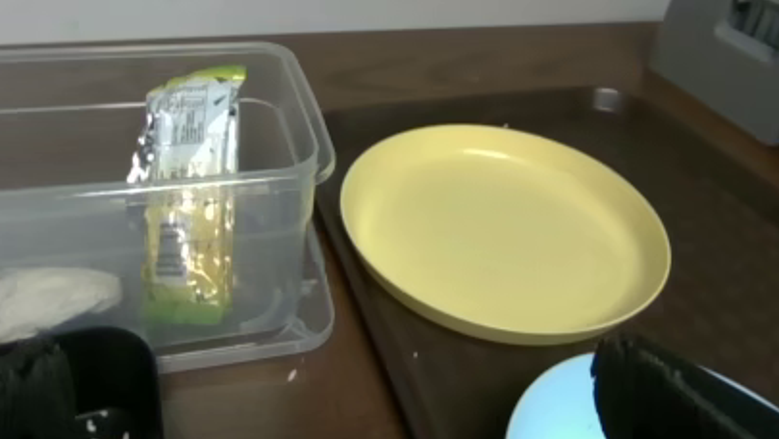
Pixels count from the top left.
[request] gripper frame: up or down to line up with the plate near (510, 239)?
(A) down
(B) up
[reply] (A)
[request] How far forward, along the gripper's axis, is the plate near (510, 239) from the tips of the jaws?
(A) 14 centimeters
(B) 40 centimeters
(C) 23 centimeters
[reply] (C)
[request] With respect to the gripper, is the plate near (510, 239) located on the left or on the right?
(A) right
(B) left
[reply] (A)
